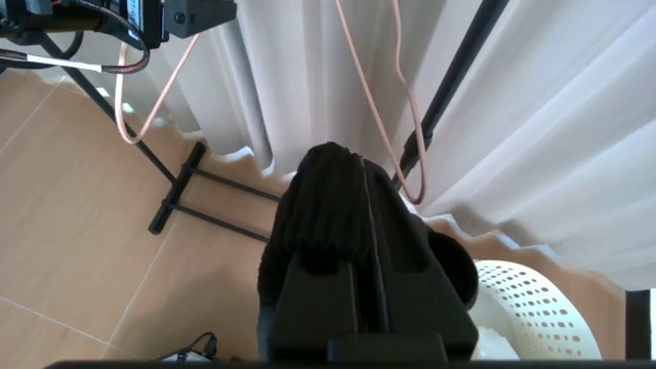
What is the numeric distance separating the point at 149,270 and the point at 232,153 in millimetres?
545

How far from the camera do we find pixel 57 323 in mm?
1134

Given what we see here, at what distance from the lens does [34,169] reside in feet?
4.452

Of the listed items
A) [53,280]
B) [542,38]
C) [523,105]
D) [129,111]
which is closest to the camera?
[542,38]

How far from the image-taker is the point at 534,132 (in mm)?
710

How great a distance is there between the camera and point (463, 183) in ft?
3.270

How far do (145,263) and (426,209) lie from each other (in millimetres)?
1062

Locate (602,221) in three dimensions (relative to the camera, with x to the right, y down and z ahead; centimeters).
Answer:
(77.2, 9.6, 92.6)

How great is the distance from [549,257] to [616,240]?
12.25 inches

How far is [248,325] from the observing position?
1.159 meters

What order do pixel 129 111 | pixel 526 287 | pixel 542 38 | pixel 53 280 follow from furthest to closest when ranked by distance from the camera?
pixel 129 111 → pixel 53 280 → pixel 526 287 → pixel 542 38

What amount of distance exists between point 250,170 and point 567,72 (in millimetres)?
1116

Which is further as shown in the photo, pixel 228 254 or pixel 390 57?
pixel 228 254

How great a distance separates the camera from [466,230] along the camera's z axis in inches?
50.27

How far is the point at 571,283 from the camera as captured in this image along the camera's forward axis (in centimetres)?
124.0

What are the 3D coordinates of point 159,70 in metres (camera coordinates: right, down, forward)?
(-0.524, -0.368, 1.033)

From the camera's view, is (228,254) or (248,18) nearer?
(248,18)

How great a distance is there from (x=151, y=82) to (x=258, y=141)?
0.418 metres

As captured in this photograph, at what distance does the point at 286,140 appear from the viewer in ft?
3.643

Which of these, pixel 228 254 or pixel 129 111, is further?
pixel 129 111

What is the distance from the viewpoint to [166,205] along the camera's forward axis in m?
1.279

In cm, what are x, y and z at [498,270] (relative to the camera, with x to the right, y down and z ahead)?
(50.6, 24.3, 97.8)

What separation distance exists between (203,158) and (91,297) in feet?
2.122
